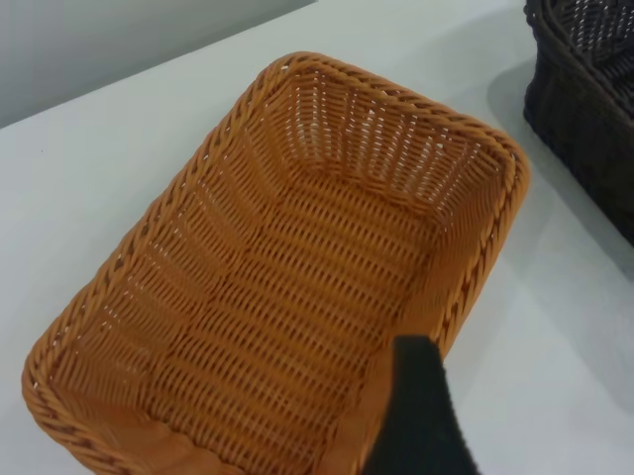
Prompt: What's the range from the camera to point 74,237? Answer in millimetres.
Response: about 479 millimetres

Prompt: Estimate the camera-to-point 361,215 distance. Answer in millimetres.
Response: about 474 millimetres

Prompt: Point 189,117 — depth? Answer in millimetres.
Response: about 528 millimetres

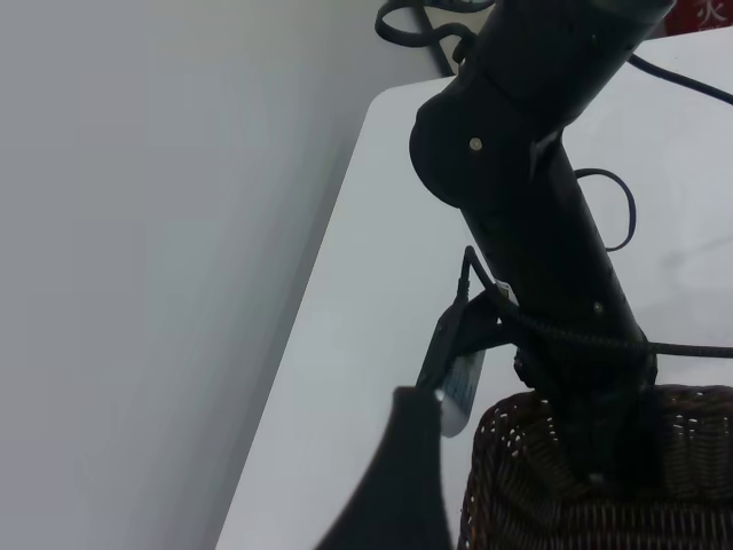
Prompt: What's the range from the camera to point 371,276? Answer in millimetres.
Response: about 745 millimetres

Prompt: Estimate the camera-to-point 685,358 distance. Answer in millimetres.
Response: about 559 millimetres

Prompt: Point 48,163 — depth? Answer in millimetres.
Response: about 605 millimetres

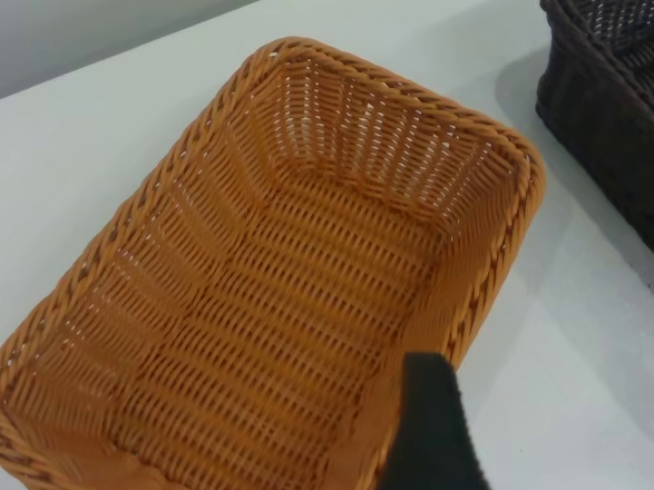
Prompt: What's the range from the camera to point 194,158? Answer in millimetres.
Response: about 409 millimetres

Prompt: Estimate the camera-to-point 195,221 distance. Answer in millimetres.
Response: about 431 millimetres

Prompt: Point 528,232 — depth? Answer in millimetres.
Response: about 483 millimetres

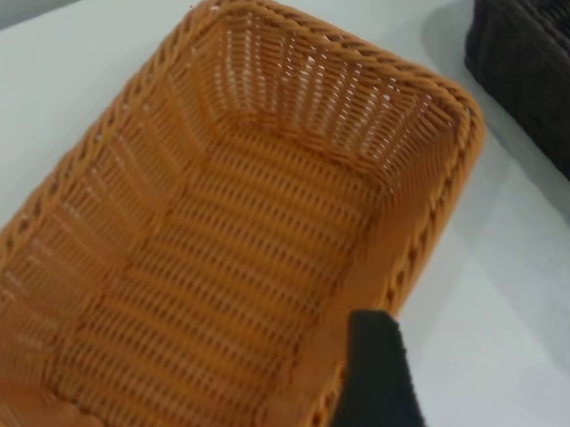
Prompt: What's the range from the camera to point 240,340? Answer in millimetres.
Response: about 419 millimetres

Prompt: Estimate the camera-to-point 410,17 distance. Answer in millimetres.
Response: about 549 millimetres

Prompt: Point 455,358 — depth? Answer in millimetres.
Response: about 433 millimetres

